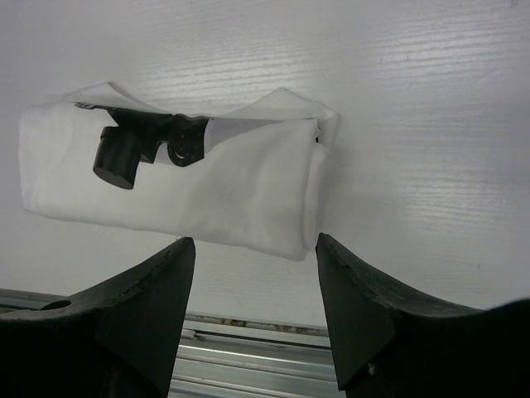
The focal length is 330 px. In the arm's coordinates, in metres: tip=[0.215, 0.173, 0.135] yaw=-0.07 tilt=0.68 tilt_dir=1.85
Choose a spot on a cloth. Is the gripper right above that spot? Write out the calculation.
Cloth: pixel (249, 196)
Going straight down, the gripper lands at: (288, 204)
Error right in the image ≈ -0.027 m
Error up in the image ≈ 0.004 m
Image right, in the arm's axes = (cos(yaw), sin(yaw)) = (cos(-0.07), sin(-0.07)) = (0.998, -0.070)
Image up, in the arm's axes = (-sin(yaw), cos(yaw)) = (0.070, 0.998)
Move = error right × image right + error up × image up = -0.027 × (0.998, -0.070) + 0.004 × (0.070, 0.998) = (-0.027, 0.006) m
New position = tip + move = (0.215, 0.173) + (-0.027, 0.006) = (0.188, 0.179) m
Distance to move = √((-0.027)² + 0.006²) = 0.028 m
Lined up (within 0.02 m)? 0.028 ≥ 0.02, so no
